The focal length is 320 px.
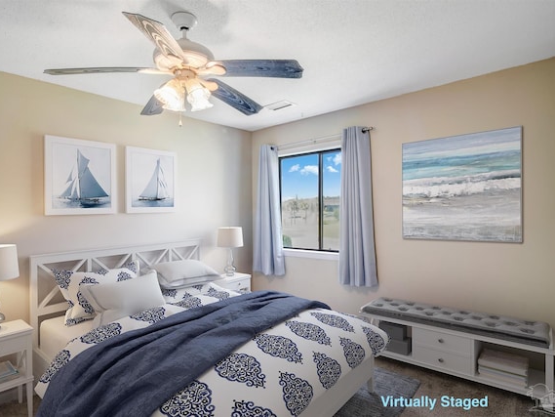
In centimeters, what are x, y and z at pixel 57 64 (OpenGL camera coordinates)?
(-177, 115, -253)

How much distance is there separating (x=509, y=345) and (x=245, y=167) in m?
3.63

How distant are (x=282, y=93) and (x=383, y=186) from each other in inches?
58.6

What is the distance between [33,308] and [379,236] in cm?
342

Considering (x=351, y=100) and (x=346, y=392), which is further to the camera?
(x=351, y=100)

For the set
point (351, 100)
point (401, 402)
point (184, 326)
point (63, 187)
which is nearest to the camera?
point (184, 326)

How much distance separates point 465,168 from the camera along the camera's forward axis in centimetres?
303

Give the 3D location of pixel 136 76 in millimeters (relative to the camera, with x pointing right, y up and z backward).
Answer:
(-1247, 1159, -2784)

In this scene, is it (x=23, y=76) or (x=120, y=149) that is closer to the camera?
(x=23, y=76)

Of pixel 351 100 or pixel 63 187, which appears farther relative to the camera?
pixel 351 100

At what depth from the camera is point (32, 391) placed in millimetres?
2415

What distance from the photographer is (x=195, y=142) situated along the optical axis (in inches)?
162

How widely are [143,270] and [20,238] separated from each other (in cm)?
109

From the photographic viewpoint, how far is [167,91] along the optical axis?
1860 mm

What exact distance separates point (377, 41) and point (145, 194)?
9.02ft

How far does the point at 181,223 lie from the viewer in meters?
3.97

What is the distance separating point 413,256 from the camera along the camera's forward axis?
3371 millimetres

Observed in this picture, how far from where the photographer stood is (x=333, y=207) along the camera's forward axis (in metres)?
4.24

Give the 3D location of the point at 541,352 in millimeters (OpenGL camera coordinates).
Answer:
(1901, -1033, -2357)

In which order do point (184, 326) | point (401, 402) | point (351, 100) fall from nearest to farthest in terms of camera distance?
1. point (184, 326)
2. point (401, 402)
3. point (351, 100)

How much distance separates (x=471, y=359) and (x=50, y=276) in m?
3.73

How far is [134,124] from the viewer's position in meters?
3.49

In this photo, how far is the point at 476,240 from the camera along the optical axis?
2.98m
